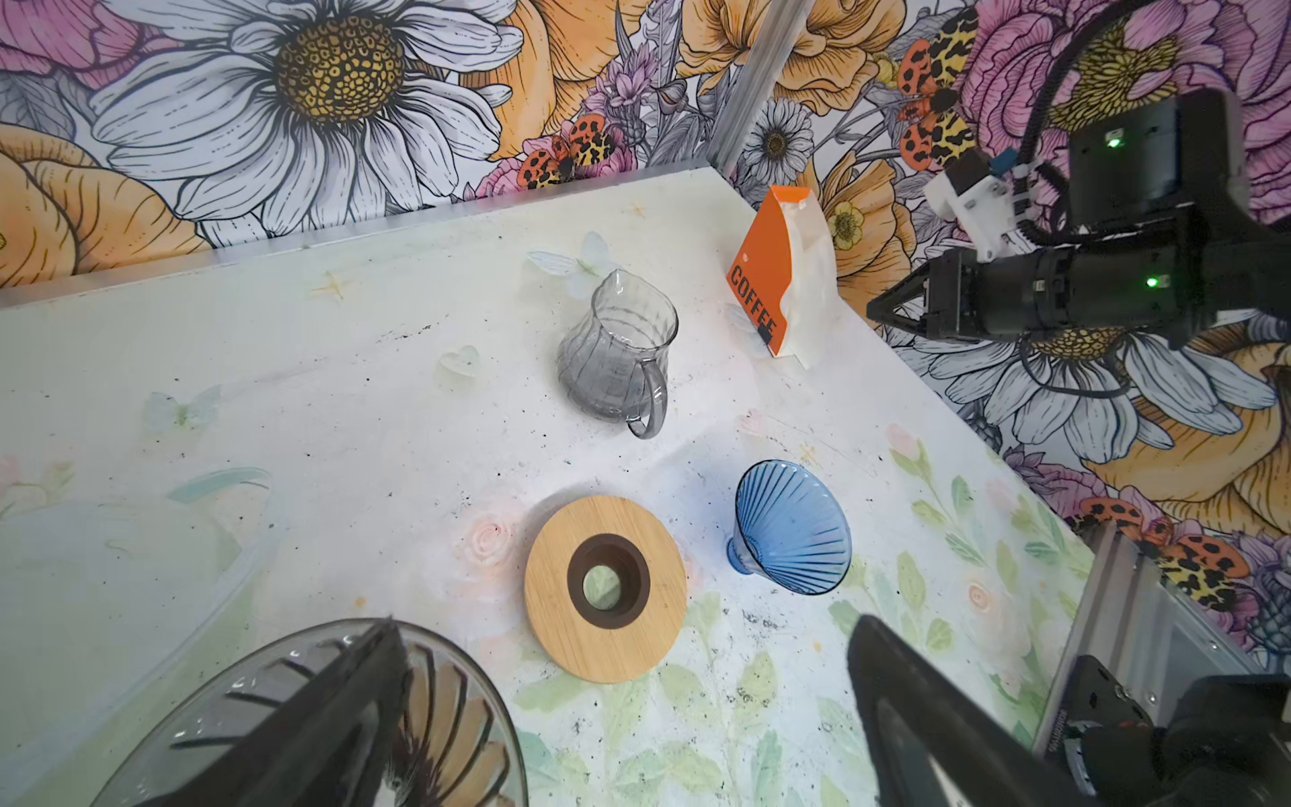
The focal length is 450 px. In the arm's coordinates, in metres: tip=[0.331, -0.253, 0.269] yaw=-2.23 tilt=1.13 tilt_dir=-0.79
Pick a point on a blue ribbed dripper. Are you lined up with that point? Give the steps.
Blue ribbed dripper: at (793, 528)
Where the gripper would land, going straight down: (517, 721)
Offset right in the picture: about 0.204 m
Offset up in the picture: about 0.123 m
Picture right, in the arm's axes = (cos(yaw), sin(yaw)) = (cos(-2.23), sin(-2.23)) = (-0.612, -0.790)
Picture up, in the arm's axes = (-sin(yaw), cos(yaw)) = (0.790, -0.612)
Move = offset right * picture right + offset up * picture up = 0.204 * (-0.612, -0.790) + 0.123 * (0.790, -0.612) = (-0.028, -0.236) m
Goal = tip + move = (0.331, -0.253) + (-0.028, -0.236) = (0.303, -0.489) m
Length of the move = sqrt((-0.028)^2 + (-0.236)^2) = 0.238 m
Lined up (within 0.02 m)? 0.238 >= 0.02, so no
